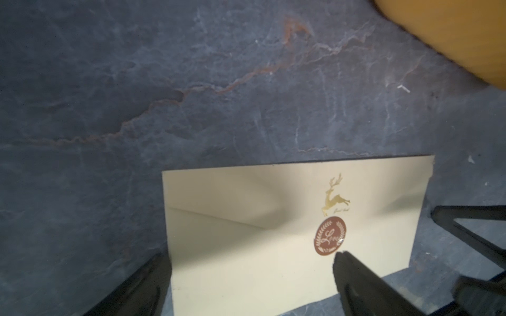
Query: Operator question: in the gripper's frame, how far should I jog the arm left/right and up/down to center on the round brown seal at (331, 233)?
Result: Right by 2.4 inches, down by 0.9 inches
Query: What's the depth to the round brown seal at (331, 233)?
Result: About 5.4 inches
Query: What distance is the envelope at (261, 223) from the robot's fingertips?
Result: About 0.9 inches
